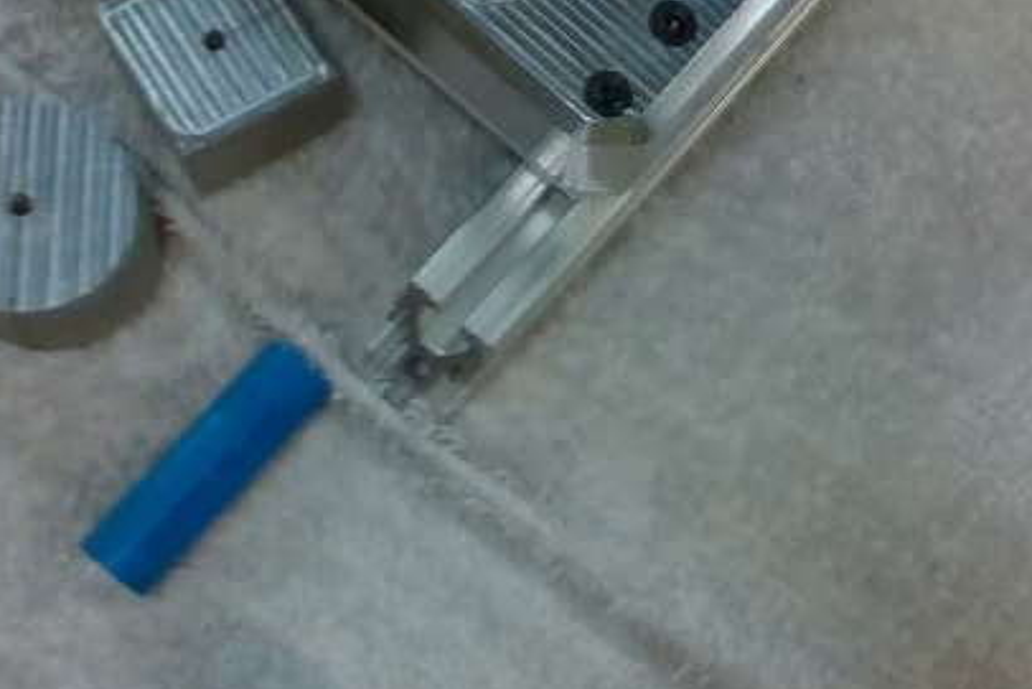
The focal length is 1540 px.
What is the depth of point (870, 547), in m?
0.382
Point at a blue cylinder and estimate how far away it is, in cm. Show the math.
Position in the image: (161, 514)
Edges: (110, 570), (308, 359)
Size in the image = sqrt((308 - 110)**2 + (570 - 359)**2) = 289 px
True size ~ 6.4 cm
Distance = focal length * true size / size in the image = 1540 * 6.4 / 289 = 34.1 cm
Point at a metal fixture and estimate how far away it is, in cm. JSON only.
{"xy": [26, 207], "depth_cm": 33.7}
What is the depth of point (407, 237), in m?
0.378
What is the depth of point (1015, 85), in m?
0.407
